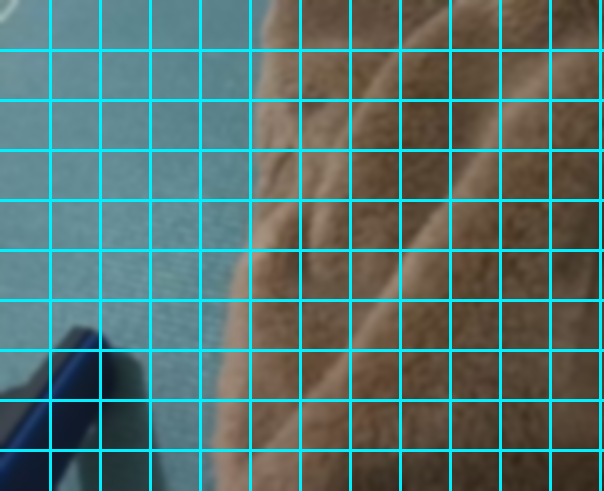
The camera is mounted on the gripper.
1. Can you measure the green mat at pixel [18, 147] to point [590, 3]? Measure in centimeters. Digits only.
16.3
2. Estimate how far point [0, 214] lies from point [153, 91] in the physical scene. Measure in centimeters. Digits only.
6.4
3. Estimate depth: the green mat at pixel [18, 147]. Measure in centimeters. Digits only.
15.2
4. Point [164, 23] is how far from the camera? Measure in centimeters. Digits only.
18.0
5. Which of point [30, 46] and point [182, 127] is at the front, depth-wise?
point [182, 127]
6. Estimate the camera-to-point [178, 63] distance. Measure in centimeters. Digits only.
16.8
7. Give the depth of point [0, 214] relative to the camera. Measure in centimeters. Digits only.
13.9
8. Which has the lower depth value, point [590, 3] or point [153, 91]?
point [590, 3]
